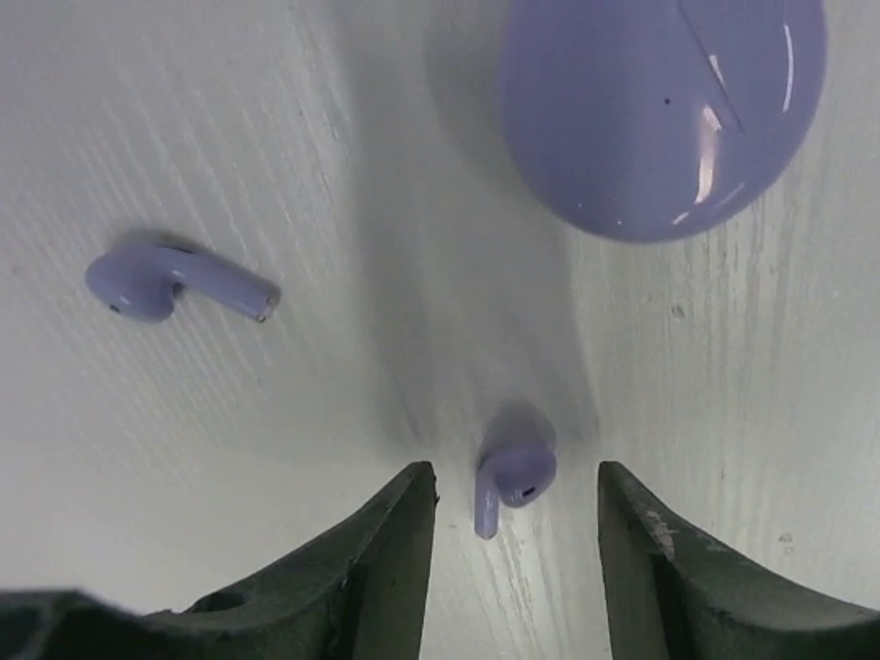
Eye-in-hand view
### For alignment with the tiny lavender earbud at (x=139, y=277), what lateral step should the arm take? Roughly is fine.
It's 69 mm to the left.

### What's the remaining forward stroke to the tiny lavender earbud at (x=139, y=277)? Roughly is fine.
Around 11 mm forward.

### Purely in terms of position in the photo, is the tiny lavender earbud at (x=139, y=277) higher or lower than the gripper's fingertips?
The tiny lavender earbud at (x=139, y=277) is higher in the photo.

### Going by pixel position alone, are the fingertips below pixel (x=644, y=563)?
No.

